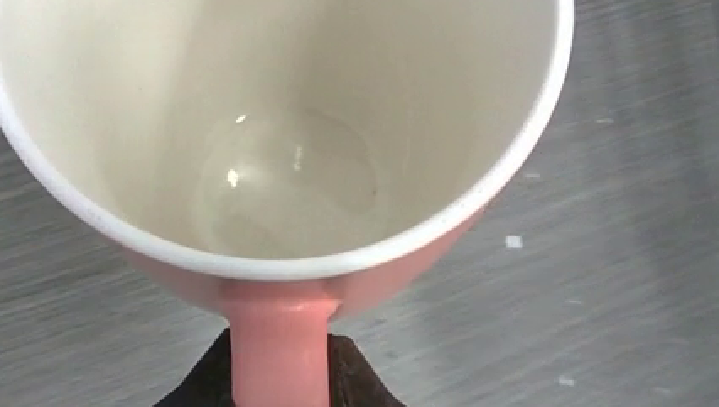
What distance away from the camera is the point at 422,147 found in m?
0.15

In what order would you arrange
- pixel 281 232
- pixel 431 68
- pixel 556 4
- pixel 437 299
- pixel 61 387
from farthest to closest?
pixel 437 299, pixel 61 387, pixel 281 232, pixel 431 68, pixel 556 4

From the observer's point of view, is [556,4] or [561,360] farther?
[561,360]

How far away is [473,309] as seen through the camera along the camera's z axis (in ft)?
0.97

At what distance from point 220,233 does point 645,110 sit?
0.24 m

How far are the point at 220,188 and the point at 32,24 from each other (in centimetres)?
7.2

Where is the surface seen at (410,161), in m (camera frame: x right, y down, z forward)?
(0.010, -0.009, 0.157)

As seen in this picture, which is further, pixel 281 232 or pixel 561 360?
pixel 561 360

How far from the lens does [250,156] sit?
0.588 ft

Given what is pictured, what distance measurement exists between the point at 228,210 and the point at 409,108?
49 millimetres

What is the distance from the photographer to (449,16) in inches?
5.07

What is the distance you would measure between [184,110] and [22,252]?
0.11 metres

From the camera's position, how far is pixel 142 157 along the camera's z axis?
14.2 centimetres

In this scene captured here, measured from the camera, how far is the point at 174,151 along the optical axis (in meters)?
0.16

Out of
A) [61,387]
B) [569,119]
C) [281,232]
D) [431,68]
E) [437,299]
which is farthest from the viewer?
[569,119]

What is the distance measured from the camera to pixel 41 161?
9.2 cm

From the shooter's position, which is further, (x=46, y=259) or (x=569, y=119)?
(x=569, y=119)

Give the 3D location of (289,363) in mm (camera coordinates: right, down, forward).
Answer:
(-10, 22, 100)

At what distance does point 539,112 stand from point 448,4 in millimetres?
38

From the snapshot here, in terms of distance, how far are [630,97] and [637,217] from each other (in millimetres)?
53

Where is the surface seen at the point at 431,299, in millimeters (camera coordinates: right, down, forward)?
(27, 38, 288)

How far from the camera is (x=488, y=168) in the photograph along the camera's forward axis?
0.326 ft

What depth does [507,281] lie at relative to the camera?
302 millimetres
